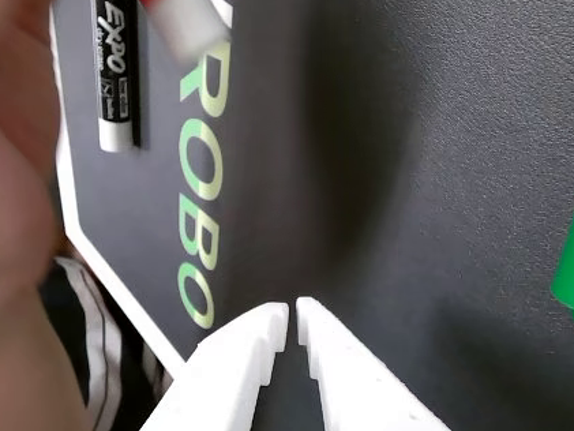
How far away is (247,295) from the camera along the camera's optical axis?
0.621 feet

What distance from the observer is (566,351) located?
96 mm

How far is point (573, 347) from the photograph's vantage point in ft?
0.310

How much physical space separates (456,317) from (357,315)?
0.038 metres

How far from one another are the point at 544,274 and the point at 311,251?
79 millimetres

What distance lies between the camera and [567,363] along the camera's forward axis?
0.096 meters

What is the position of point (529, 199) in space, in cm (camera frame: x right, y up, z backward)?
(6.3, 0.4, -9.3)

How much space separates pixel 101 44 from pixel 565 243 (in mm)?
228

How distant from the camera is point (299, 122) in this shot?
0.451 ft

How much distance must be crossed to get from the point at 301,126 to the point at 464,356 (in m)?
0.100

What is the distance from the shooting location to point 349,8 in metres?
0.114

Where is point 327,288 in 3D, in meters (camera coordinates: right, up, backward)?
(0.017, -0.032, -0.147)

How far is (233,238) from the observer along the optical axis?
0.606 ft

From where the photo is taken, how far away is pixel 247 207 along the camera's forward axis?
171 millimetres

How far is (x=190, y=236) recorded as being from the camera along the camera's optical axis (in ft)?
0.710

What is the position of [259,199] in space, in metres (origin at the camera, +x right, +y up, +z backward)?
(-0.014, 0.007, -0.164)

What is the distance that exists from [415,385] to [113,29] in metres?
0.230
